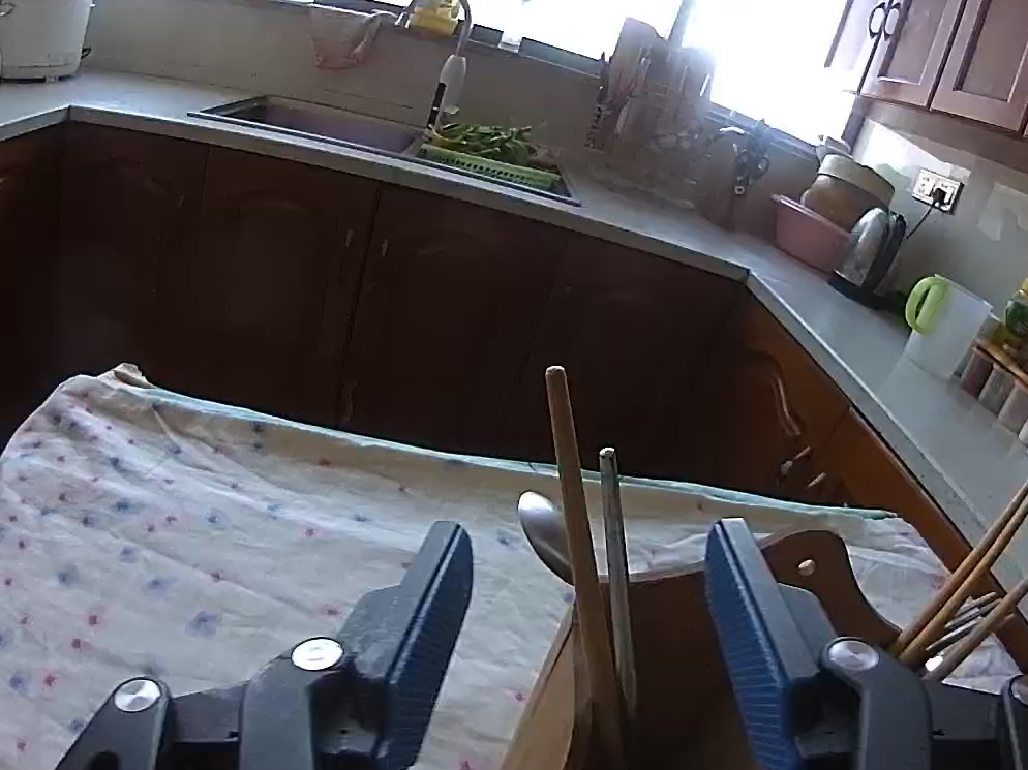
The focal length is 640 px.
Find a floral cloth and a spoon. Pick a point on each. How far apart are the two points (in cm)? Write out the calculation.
Floral cloth: pixel (148, 521), depth ≈ 30.8 cm
Spoon: pixel (546, 532), depth ≈ 19.3 cm
Difference in the image plane ≈ 24.9 cm
Depth difference = 30.8 - 19.3 = 11.5 cm
Straight-line distance = √(difference in the image plane² + depth difference²) = √(24.9² + 11.5²) = 27.4 cm
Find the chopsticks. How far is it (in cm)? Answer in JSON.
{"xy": [967, 583], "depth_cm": 21.1}
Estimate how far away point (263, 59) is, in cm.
136.8
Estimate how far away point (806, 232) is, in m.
1.503
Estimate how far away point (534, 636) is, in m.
0.349
